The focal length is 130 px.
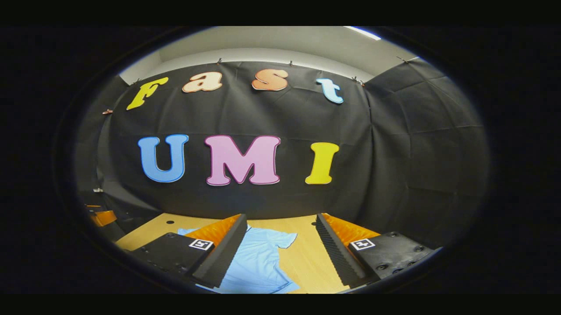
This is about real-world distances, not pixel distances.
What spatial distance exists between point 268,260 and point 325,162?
65.4 centimetres

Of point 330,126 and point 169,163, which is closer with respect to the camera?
point 169,163

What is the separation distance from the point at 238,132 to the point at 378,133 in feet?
2.850

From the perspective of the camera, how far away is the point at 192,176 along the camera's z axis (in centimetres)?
57.5

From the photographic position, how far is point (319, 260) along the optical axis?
0.381 m

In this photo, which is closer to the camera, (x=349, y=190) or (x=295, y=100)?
(x=295, y=100)

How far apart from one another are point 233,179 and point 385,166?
91.4 cm

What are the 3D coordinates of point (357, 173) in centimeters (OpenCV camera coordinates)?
(52.3, 4.5, 79.4)

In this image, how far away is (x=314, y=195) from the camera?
0.797 meters

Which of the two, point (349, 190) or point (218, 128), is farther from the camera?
point (349, 190)

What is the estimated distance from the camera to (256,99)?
57.0 cm

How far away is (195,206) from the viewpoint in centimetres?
62.2

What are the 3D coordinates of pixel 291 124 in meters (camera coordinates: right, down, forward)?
(0.055, -0.252, 0.642)

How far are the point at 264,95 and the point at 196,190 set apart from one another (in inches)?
26.64

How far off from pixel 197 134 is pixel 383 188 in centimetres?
114.1

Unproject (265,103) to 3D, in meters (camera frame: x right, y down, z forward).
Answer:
(-0.075, -0.363, 0.585)

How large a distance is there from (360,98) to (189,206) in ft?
4.589

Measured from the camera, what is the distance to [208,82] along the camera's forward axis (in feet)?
1.520

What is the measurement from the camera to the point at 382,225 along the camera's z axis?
1.906 ft

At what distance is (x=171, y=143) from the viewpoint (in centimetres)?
47.8

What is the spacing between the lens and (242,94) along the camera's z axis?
1.788 feet
